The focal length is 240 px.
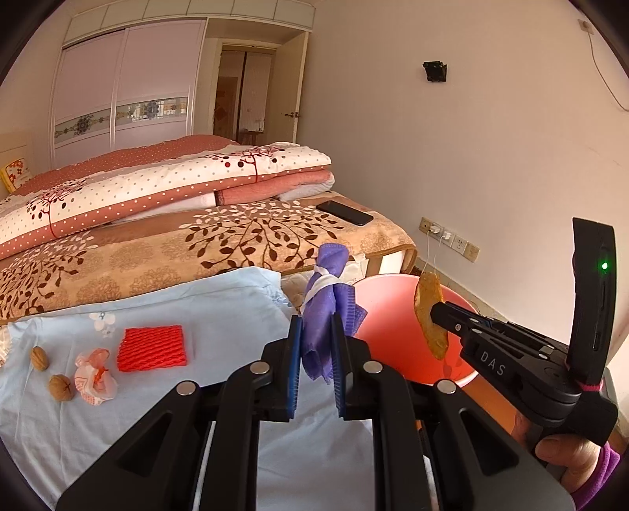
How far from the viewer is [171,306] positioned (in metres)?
0.301

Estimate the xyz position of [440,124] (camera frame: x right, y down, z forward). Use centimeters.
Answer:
(72.8, -78.5, 111.3)

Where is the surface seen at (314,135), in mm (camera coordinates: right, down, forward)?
(-7, -1241, 2196)

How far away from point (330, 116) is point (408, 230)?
1.289 meters

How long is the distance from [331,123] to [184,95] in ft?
4.966

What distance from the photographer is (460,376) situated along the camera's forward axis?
277mm

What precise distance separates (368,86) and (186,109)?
174.2 centimetres

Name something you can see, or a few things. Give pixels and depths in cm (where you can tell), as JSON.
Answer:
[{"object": "crumpled pink-white wrapper", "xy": [96, 379]}, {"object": "peel", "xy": [430, 314], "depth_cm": 18.9}, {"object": "rolled purple face mask", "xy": [328, 291], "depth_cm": 13.4}, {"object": "red foam net", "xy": [151, 347]}, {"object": "folded quilt", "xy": [157, 193], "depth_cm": 48.2}, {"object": "bin", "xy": [388, 326], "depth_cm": 42.1}]

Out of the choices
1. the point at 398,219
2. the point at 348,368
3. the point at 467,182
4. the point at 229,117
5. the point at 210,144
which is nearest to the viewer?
the point at 348,368

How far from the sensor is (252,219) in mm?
547

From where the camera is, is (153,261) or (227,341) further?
(153,261)

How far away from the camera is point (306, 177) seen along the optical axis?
702 millimetres

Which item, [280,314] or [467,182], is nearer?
[280,314]

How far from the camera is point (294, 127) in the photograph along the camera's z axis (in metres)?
2.369

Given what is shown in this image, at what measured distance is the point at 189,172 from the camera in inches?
20.14

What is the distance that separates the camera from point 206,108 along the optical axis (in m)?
2.315

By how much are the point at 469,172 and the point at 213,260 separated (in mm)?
1285

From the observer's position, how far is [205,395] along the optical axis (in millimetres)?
66
